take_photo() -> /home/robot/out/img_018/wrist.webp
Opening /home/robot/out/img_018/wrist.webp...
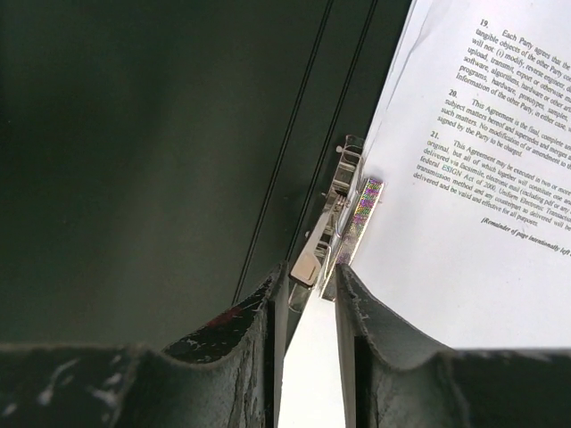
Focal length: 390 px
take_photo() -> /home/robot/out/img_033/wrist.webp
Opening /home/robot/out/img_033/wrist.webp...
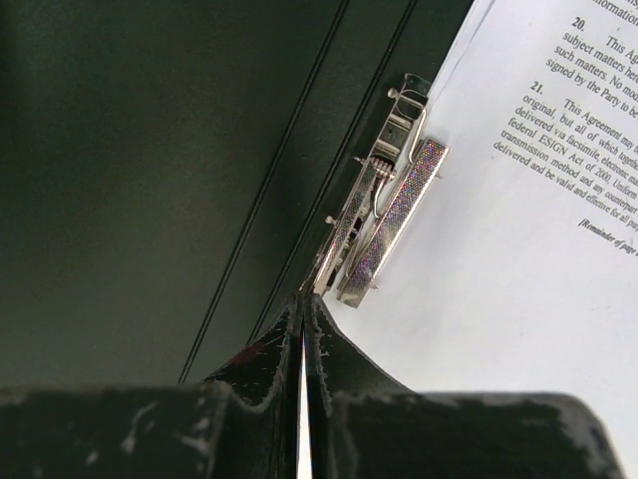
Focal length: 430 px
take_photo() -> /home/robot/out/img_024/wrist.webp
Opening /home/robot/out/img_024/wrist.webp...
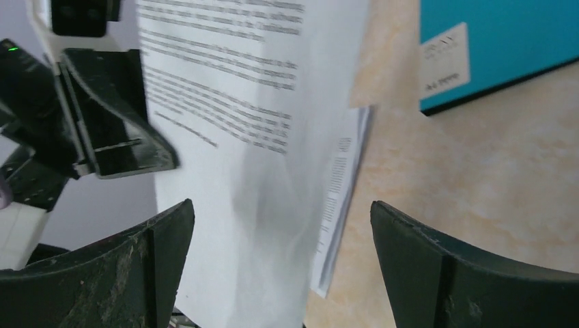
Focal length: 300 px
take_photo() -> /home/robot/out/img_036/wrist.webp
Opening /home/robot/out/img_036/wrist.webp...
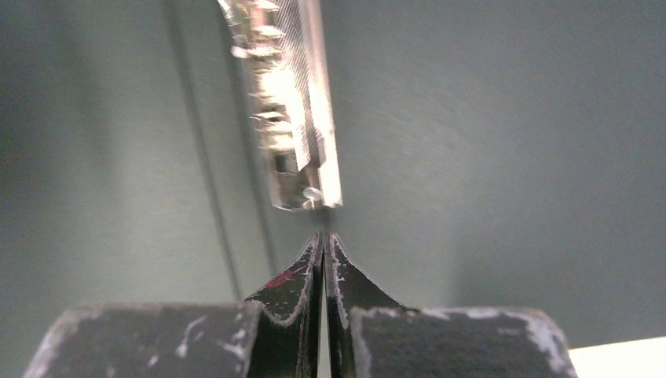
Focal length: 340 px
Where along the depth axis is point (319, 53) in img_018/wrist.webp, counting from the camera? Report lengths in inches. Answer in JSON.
{"estimate_in": 7.3}
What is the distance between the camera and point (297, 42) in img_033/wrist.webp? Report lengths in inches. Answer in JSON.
{"estimate_in": 5.5}
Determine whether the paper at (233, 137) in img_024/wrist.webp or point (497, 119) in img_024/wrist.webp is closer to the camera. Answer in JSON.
{"estimate": "paper at (233, 137) in img_024/wrist.webp"}
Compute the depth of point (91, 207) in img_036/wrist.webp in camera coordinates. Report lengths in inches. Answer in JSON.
{"estimate_in": 6.1}
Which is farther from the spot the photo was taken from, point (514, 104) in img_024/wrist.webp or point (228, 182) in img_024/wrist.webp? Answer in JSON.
{"estimate": "point (514, 104) in img_024/wrist.webp"}
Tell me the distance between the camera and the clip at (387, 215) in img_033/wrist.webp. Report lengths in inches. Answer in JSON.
{"estimate_in": 6.3}
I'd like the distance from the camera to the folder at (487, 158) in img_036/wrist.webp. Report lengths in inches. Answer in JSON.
{"estimate_in": 6.0}
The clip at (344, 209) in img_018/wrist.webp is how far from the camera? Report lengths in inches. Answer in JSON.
{"estimate_in": 7.9}
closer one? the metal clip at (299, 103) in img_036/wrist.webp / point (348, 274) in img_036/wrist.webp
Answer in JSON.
{"estimate": "point (348, 274) in img_036/wrist.webp"}
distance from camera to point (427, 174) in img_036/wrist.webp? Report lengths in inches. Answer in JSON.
{"estimate_in": 6.1}
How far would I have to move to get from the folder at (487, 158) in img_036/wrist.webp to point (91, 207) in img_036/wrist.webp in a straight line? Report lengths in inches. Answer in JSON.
{"estimate_in": 7.2}
